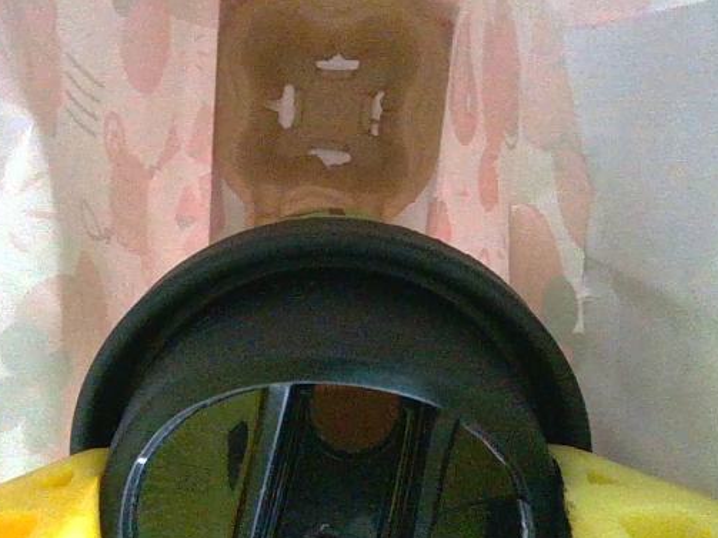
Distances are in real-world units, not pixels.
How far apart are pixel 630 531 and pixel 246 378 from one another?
50 mm

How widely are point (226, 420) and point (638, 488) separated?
5.6 centimetres

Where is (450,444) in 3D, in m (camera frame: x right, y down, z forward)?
(0.012, 0.023, 0.075)

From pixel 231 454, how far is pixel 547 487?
0.142 ft

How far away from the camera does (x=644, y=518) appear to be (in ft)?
0.234

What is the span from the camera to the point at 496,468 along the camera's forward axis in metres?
0.076

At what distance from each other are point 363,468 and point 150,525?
0.030 m

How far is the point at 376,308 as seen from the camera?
0.257ft

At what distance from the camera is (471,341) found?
3.23 inches

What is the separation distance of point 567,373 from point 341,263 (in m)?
0.040

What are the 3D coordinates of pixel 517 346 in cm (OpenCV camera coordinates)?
(2.5, 1.2, 8.9)

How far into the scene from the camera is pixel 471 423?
0.072m

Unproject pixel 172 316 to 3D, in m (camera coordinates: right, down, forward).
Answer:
(-0.029, 0.007, 0.086)

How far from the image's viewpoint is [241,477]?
0.077m

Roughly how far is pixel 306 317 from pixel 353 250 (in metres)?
0.014

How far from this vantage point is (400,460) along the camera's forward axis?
0.255 feet

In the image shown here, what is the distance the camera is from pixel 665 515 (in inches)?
2.84

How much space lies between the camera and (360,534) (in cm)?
8.2
